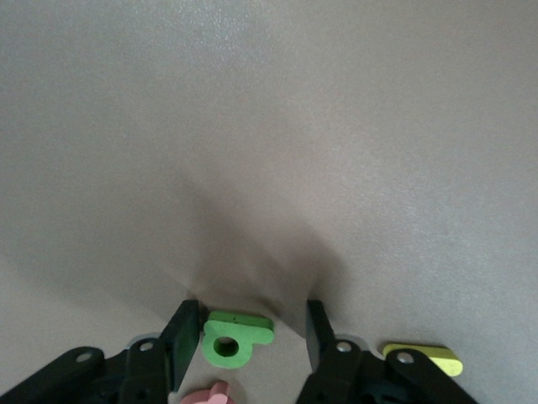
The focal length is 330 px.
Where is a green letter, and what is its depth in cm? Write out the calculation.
Position in the image: (235, 338)
Endpoints: (204, 337), (266, 344)
Span in pixels = √((266 − 204)² + (344 − 337)²) = 62 px
Actual span ≈ 2.9 cm
Distance from the camera = focal length × actual span ÷ span in pixels = 330 × 2.9 ÷ 62 = 15.4 cm
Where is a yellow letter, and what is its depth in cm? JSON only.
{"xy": [450, 365], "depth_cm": 14.6}
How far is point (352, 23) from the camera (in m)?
0.129
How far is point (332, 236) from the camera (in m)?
0.146
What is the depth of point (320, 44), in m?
0.131
